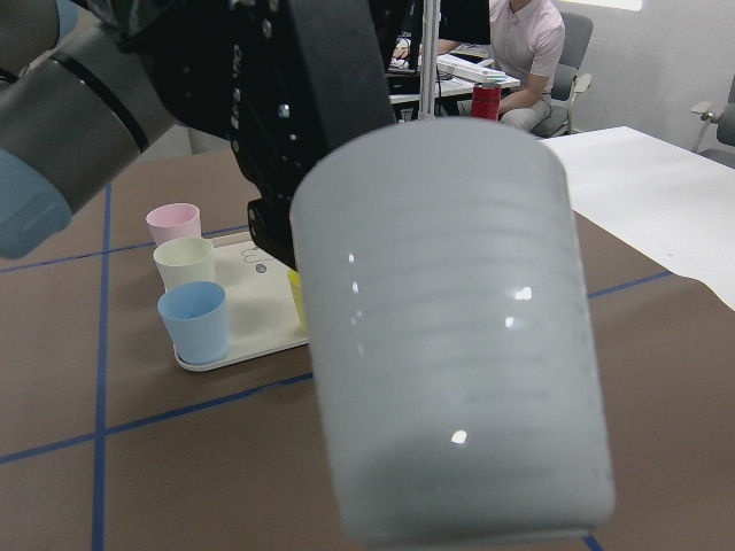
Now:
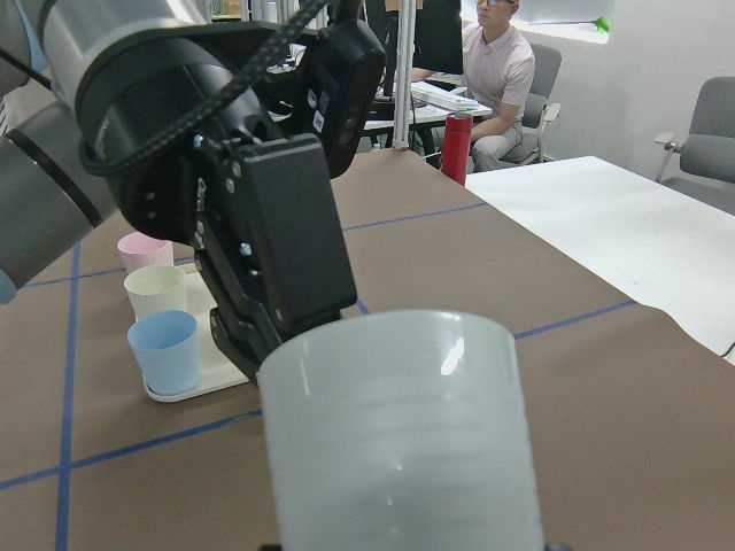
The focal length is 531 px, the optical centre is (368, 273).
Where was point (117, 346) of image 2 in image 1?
[148, 318]
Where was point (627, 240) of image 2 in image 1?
[662, 211]
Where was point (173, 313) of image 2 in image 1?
[202, 284]
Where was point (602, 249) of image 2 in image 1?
[636, 221]
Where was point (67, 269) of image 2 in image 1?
[98, 241]
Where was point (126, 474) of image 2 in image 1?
[159, 441]
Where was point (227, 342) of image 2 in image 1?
moved
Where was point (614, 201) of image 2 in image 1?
[649, 172]
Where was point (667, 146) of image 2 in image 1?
[704, 116]
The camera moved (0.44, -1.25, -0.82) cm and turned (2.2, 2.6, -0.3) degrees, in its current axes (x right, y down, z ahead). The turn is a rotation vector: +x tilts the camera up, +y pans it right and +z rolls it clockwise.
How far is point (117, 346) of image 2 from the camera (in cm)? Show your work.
Same point in image 1: (148, 318)
Lens distortion: small
Corrected for the turn = (148, 318) rotated by (-2.2, -2.6, 0.3) degrees = (118, 338)
Parallax in y = 338 - 346 = -8 px, too small to triangulate
Estimated depth ≈ 72.1 cm
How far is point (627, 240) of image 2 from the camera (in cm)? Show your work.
Same point in image 1: (662, 211)
Lens distortion: small
Corrected for the turn = (662, 211) rotated by (-2.2, -2.6, 0.3) degrees = (631, 234)
Parallax in y = 234 - 240 = -6 px, too small to triangulate
Estimated depth ≈ 123.0 cm
